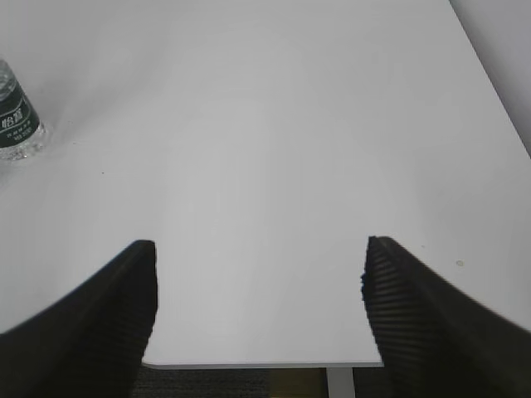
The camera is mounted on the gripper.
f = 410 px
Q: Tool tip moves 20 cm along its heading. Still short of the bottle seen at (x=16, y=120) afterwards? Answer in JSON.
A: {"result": true}
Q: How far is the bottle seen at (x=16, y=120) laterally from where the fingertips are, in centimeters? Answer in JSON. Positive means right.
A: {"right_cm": -23.9}
